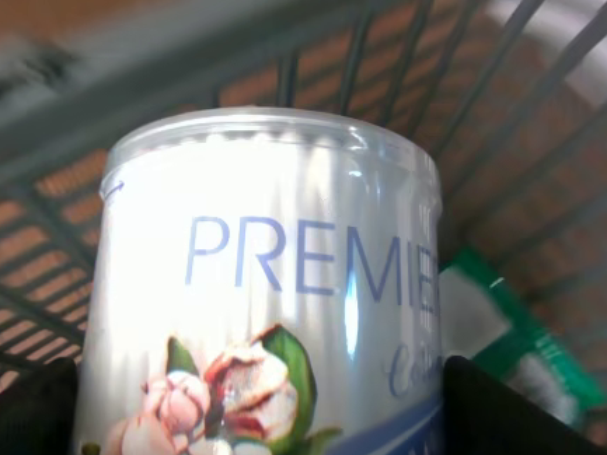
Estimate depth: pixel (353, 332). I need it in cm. About 7.6 cm.
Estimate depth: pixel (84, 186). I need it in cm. About 16.2 cm.
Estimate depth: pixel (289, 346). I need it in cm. About 7.2 cm.
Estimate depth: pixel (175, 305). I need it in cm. About 7.3 cm.
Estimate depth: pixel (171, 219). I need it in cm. About 7.6 cm.
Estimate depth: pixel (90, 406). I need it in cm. About 7.6 cm.
